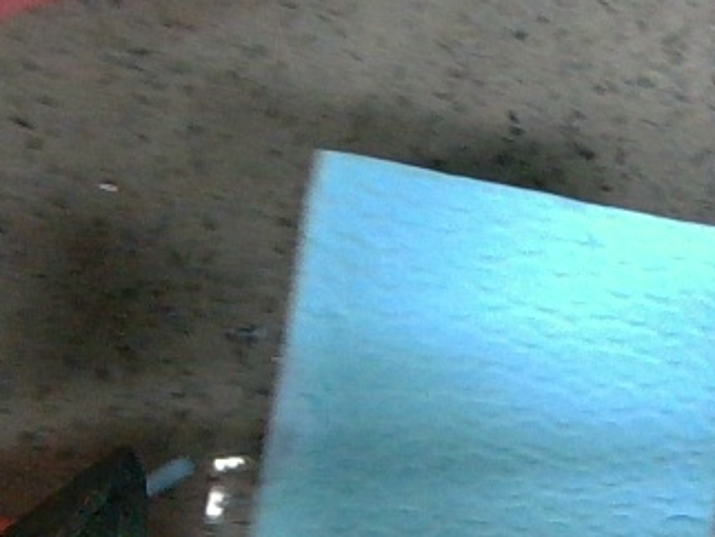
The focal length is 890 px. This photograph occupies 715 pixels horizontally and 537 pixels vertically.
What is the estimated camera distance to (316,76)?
166mm

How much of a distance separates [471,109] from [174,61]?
55mm

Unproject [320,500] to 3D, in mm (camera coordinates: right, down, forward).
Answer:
(-4, 27, 103)

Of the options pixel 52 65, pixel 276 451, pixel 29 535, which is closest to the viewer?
pixel 29 535

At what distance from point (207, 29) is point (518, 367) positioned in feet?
0.305

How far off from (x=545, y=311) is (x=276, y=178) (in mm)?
73

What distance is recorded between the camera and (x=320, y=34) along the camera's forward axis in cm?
16.6

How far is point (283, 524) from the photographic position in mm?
103

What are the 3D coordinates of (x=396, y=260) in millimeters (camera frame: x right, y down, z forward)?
(5, -1, 104)

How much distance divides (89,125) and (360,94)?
0.049m

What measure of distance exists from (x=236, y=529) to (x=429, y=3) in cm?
10.4

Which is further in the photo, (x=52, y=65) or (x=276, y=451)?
(x=52, y=65)

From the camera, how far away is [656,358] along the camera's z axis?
107 mm

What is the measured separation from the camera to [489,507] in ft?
0.344

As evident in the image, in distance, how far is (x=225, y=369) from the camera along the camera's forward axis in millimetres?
164

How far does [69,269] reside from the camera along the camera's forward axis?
162mm

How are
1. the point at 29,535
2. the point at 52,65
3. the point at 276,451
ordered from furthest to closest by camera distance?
the point at 52,65
the point at 276,451
the point at 29,535

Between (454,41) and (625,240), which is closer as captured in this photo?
(625,240)

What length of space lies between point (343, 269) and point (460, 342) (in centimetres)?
1.6

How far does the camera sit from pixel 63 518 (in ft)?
0.278

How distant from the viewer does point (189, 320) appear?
163mm

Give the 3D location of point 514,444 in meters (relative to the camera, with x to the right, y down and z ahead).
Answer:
(0.019, 0.021, 0.105)

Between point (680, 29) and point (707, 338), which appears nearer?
point (707, 338)
